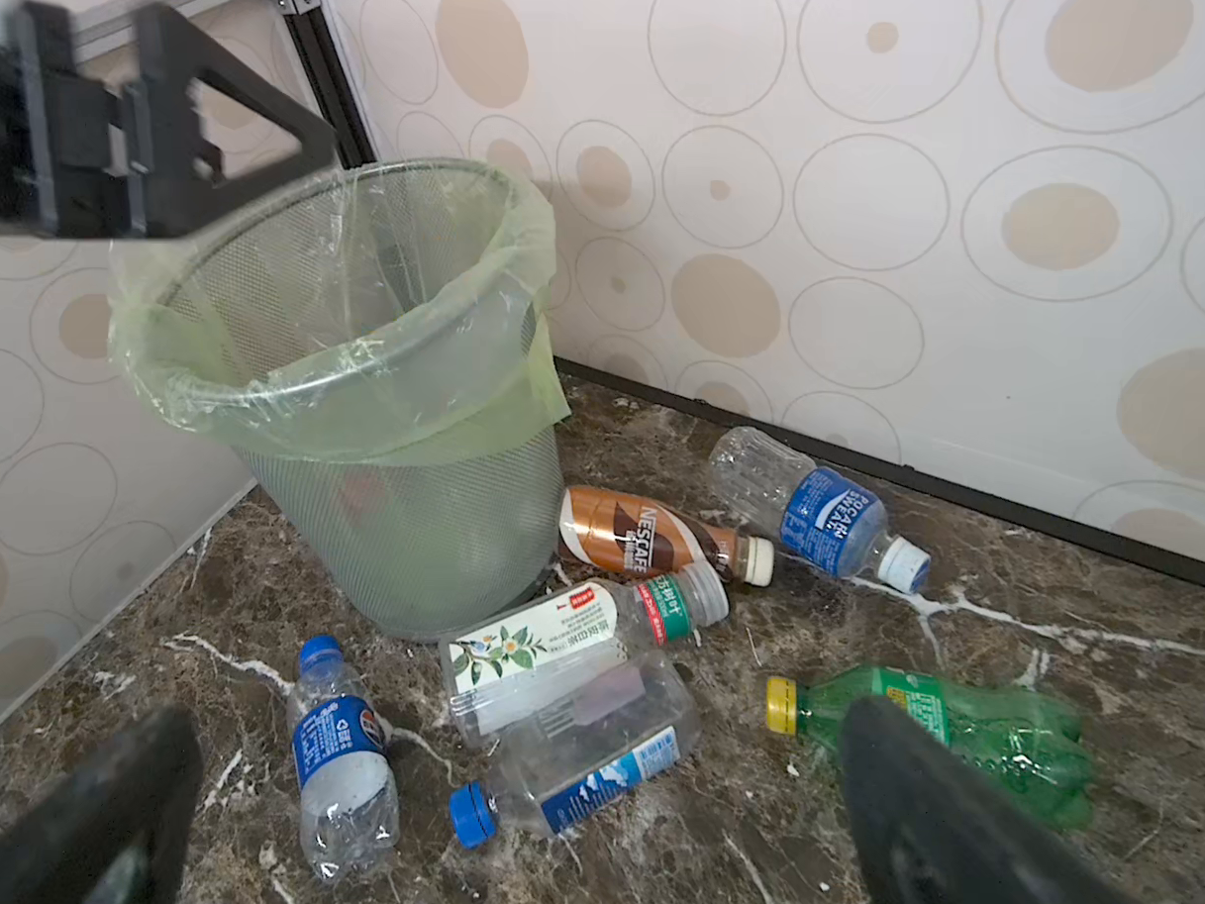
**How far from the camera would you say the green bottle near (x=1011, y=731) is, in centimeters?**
35.7

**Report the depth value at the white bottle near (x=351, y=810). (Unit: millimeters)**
407

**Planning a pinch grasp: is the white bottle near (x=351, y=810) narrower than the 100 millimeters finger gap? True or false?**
True

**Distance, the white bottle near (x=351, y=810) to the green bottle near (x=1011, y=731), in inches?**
14.9

